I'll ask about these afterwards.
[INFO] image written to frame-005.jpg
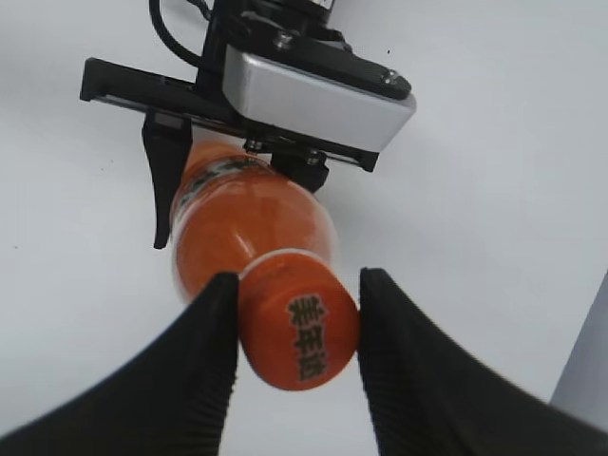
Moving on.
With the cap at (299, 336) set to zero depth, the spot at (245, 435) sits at 27.5 cm.
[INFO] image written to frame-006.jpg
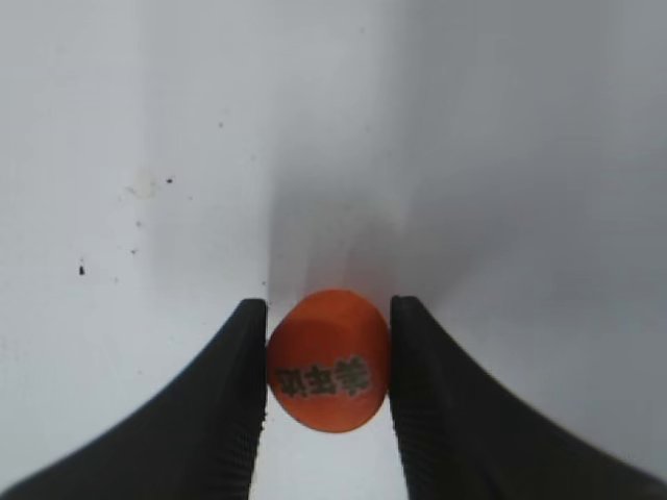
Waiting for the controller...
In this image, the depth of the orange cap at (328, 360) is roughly 11.3 cm.
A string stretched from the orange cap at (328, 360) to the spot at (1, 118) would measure 10.3 cm.
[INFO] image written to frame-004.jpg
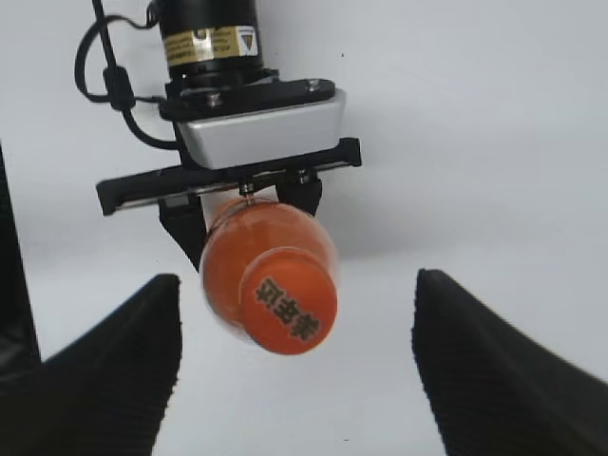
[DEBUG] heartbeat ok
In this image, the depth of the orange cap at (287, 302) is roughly 14.6 cm.
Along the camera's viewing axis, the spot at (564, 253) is 43.1 cm out.
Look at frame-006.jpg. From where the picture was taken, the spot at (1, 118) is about 13.2 cm away.
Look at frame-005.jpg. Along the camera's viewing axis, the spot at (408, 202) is 38.6 cm out.
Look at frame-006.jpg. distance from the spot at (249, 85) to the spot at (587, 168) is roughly 7.7 cm
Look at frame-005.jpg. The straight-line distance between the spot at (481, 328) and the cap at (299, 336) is 36.7 cm.
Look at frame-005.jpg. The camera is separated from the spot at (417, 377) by 7.4 cm.
